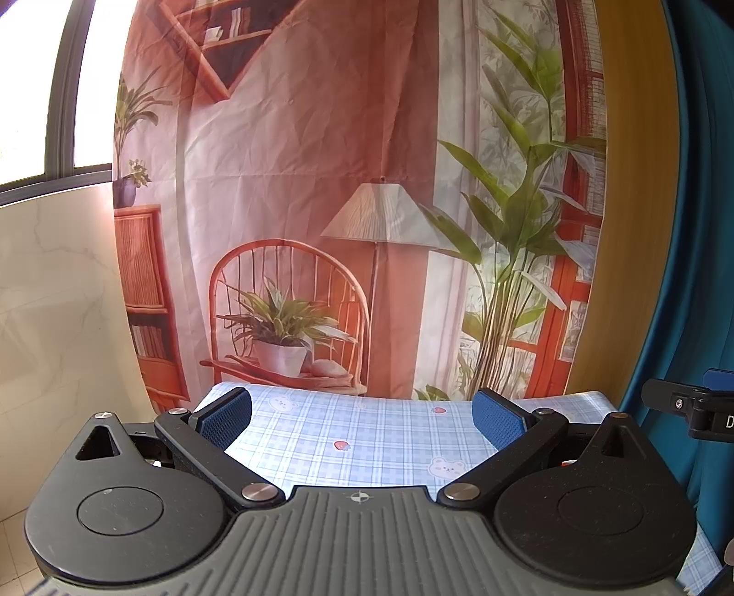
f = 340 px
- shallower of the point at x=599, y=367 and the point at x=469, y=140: The point at x=469, y=140.
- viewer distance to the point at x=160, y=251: 0.735 m.
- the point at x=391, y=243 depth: 0.656 m.
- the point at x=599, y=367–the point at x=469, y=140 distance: 0.597 m.
